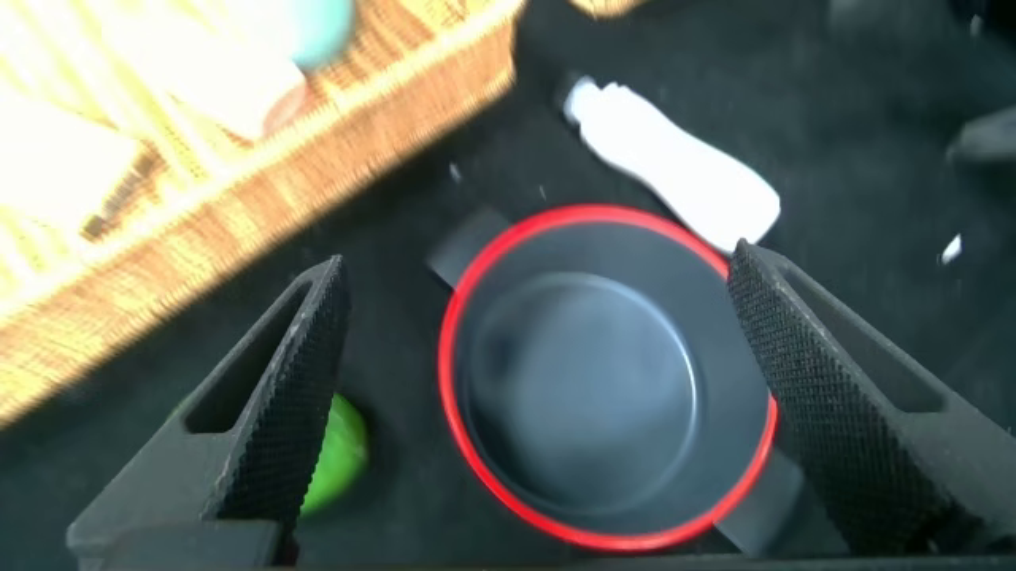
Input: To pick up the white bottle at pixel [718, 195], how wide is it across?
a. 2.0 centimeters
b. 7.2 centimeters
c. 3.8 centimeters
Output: c. 3.8 centimeters
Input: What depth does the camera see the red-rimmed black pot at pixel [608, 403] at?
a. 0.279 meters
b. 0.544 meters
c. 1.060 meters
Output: a. 0.279 meters
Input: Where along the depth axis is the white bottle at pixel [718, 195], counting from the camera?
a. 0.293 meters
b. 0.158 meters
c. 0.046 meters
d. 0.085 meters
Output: a. 0.293 meters
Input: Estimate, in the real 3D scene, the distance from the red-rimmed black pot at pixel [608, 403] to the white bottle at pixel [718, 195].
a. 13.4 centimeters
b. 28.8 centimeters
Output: a. 13.4 centimeters
